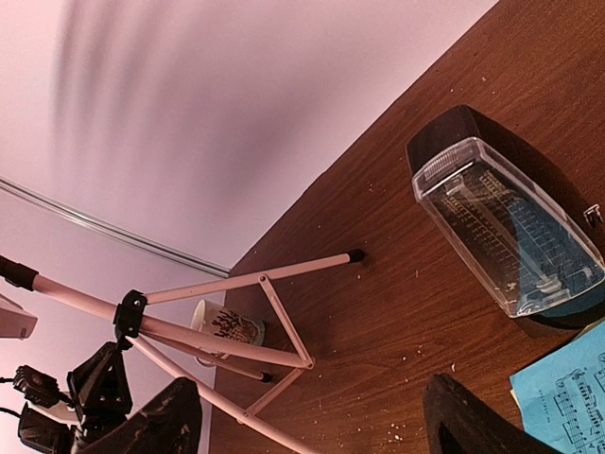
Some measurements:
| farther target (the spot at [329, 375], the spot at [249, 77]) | spot at [249, 77] |
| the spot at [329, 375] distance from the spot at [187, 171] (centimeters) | 54.4 |
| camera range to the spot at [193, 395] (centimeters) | 8.9 |
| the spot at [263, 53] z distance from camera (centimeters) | 49.2 |
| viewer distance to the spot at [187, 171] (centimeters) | 71.3 |
